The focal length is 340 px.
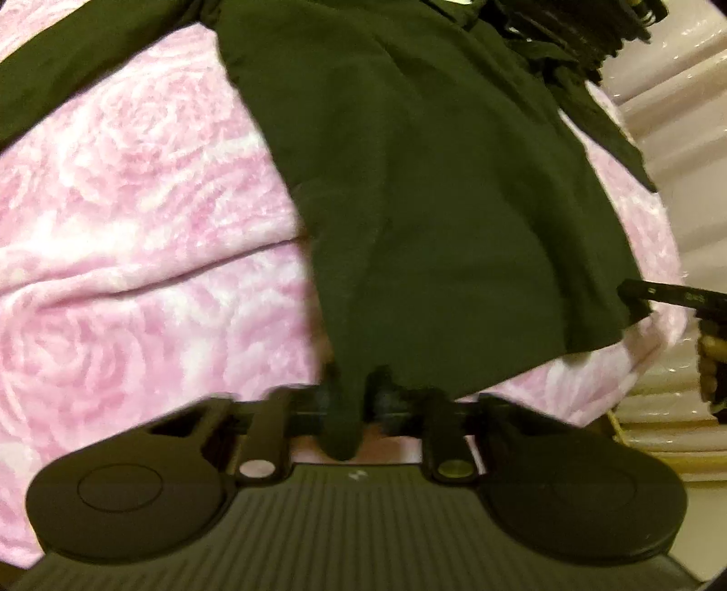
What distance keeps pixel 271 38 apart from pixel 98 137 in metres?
0.150

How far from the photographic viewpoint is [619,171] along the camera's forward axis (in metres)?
0.394

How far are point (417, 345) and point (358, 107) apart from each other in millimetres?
152

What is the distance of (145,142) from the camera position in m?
0.154

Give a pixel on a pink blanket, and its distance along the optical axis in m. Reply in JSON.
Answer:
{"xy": [136, 218], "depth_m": 0.143}

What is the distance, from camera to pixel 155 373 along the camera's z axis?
0.431ft

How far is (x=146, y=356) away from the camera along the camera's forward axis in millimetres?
131

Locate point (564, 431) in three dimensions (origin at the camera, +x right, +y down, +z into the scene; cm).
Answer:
(5.1, 3.3, 6.8)

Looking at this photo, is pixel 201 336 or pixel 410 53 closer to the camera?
pixel 201 336

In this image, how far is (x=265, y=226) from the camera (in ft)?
0.547

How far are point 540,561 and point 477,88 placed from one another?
335 millimetres

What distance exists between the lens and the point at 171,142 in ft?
0.526

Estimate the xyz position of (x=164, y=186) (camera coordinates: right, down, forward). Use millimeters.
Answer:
(-105, -60, 153)

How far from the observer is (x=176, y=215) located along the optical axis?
0.153m

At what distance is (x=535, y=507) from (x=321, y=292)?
13.1cm

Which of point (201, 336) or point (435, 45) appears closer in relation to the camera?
point (201, 336)

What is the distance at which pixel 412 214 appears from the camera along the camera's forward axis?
204 millimetres

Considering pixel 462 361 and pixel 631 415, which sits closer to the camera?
pixel 462 361
